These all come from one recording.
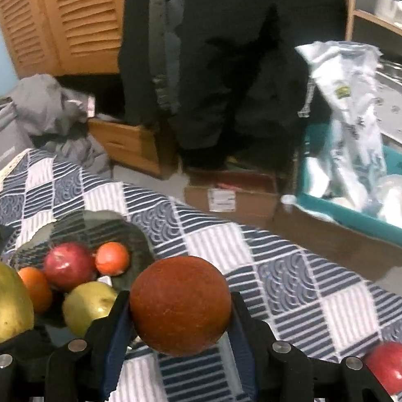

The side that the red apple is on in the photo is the left.
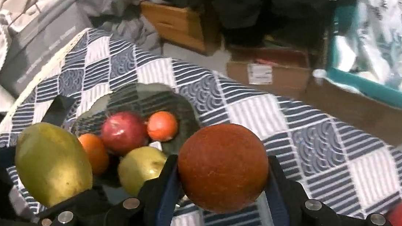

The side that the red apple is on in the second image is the left.
